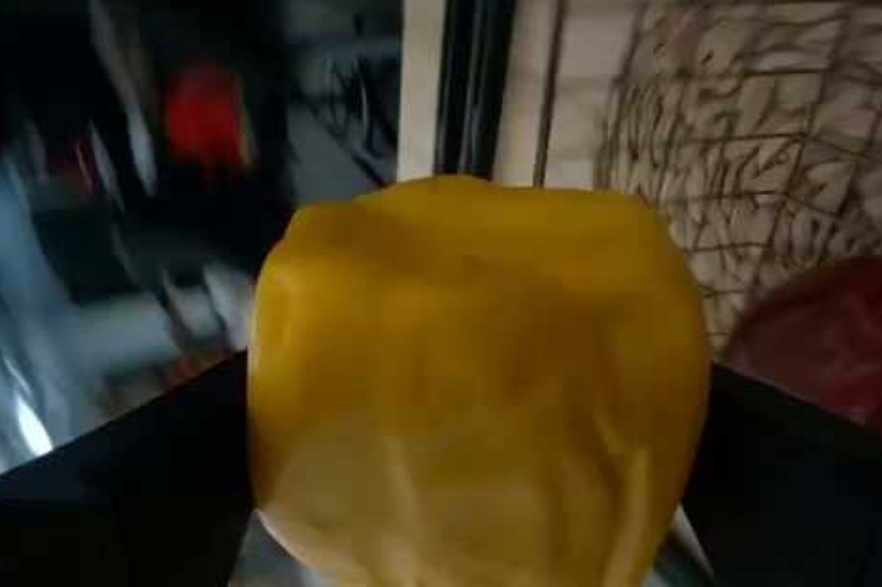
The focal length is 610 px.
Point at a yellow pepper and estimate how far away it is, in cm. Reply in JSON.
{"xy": [480, 365], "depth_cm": 7.6}
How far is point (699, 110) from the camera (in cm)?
32.1
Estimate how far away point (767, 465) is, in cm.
7.6
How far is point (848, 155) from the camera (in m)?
0.26
